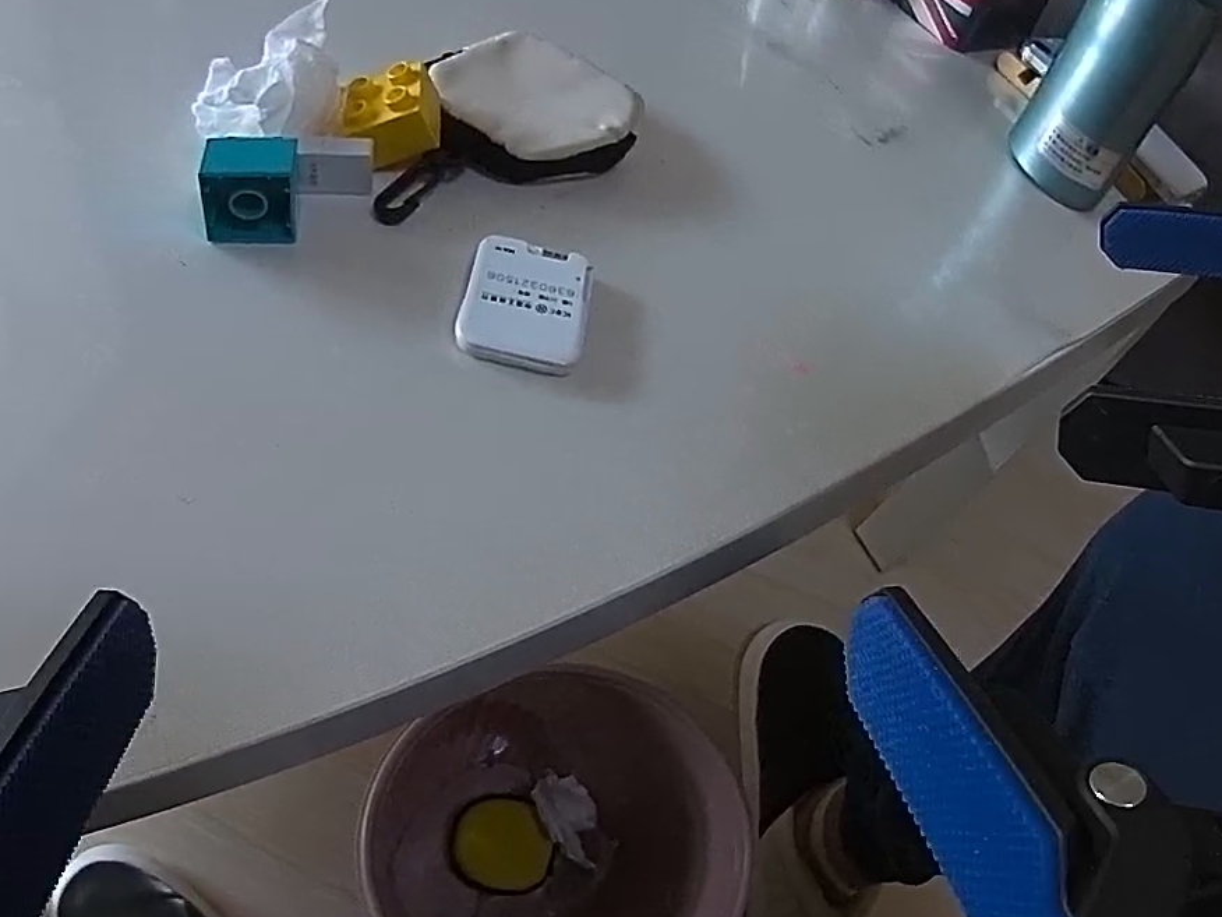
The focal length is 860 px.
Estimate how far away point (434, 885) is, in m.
0.53
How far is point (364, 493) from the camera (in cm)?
23.5
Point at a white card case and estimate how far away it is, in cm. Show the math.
Location: (527, 306)
Edge pixels: (465, 291), (588, 322)
Apparent span = √((588 − 465)² + (322 − 291)²) = 127 px
Physical span ≈ 4.0 cm
Distance = focal length × physical span ÷ apparent span = 860 × 4.0 ÷ 127 = 27.1 cm
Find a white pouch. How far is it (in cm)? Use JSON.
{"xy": [534, 108], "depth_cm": 32.2}
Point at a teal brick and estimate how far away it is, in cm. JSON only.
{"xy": [251, 191], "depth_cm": 26.6}
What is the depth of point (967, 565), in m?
0.79
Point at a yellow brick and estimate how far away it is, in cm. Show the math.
Location: (391, 110)
Edge pixels: (345, 135), (437, 102)
Apparent span = √((437 − 345)² + (135 − 102)²) = 98 px
Physical span ≈ 3.5 cm
Distance = focal length × physical span ÷ apparent span = 860 × 3.5 ÷ 98 = 30.7 cm
